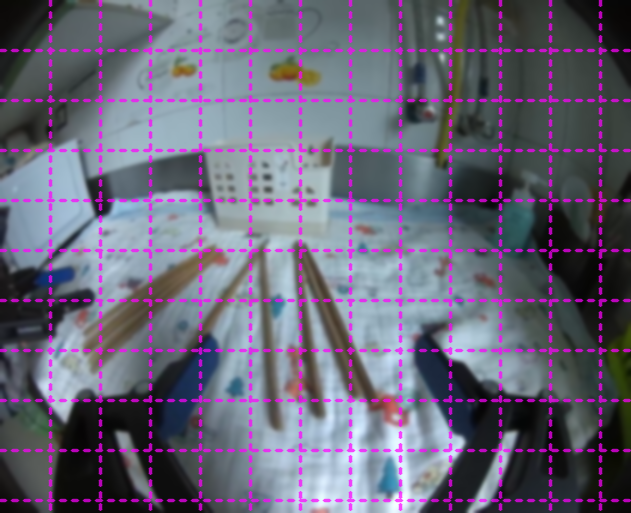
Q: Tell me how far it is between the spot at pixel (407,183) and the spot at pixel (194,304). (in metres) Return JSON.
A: {"answer_m": 0.440}
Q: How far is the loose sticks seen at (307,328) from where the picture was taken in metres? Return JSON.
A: {"answer_m": 0.224}
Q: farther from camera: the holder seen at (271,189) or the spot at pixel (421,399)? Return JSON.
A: {"answer": "holder seen at (271,189)"}
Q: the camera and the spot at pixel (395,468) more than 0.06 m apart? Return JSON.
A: {"answer": true}
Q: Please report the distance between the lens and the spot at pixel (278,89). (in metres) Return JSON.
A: {"answer_m": 0.375}
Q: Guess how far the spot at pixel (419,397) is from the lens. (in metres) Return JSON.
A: {"answer_m": 0.166}
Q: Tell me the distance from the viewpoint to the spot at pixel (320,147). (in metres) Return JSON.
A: {"answer_m": 0.337}
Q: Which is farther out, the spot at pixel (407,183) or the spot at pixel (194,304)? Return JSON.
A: {"answer": "spot at pixel (407,183)"}
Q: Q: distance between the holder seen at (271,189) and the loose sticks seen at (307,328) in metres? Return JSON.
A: {"answer_m": 0.207}
